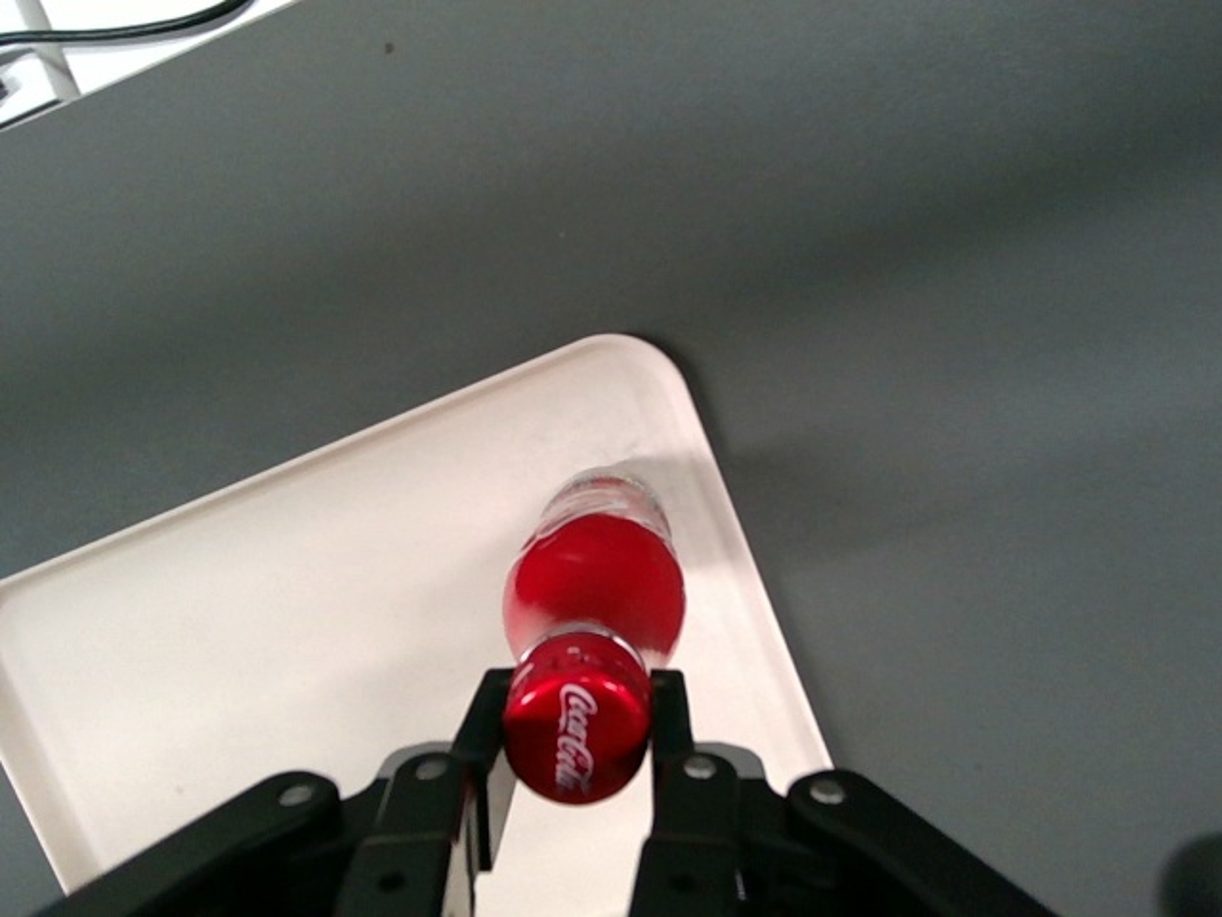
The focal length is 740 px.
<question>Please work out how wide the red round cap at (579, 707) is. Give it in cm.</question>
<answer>Around 2.6 cm.</answer>
